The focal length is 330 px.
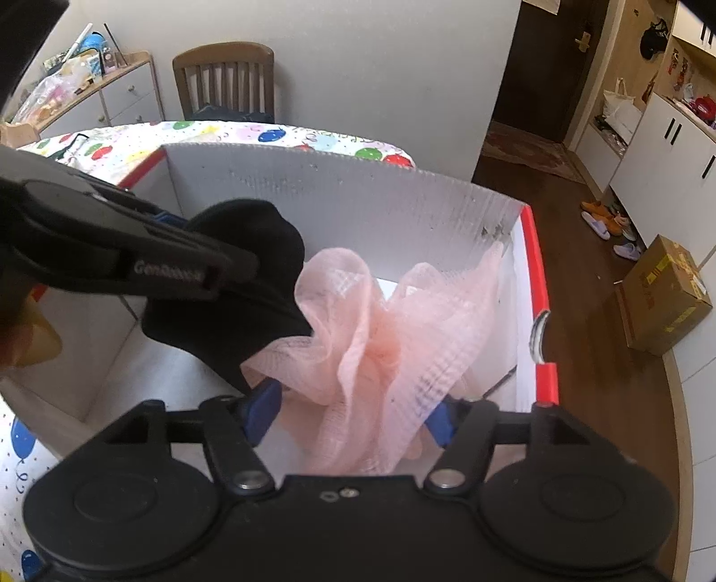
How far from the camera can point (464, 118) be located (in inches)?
37.36

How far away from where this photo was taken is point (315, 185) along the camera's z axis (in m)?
0.21

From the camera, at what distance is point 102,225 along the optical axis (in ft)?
0.21

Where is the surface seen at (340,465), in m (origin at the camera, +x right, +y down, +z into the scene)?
(-0.004, 0.064, 0.123)

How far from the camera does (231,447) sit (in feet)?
0.22

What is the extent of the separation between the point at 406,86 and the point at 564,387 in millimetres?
1163

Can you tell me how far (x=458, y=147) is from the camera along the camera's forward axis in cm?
104.6

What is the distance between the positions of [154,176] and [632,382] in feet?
5.29

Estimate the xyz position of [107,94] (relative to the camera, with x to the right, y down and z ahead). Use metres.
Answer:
(-0.813, -0.708, 0.710)

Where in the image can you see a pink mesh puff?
[381, 331]

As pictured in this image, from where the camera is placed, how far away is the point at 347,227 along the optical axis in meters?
0.24

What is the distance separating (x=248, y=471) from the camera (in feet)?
0.19

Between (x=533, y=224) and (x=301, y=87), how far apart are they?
108.4 centimetres

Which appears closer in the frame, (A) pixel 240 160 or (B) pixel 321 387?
(B) pixel 321 387

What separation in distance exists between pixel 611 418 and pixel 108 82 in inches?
84.71

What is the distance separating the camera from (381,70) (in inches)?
34.14

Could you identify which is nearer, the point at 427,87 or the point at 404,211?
the point at 404,211

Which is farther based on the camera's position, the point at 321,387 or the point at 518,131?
the point at 518,131
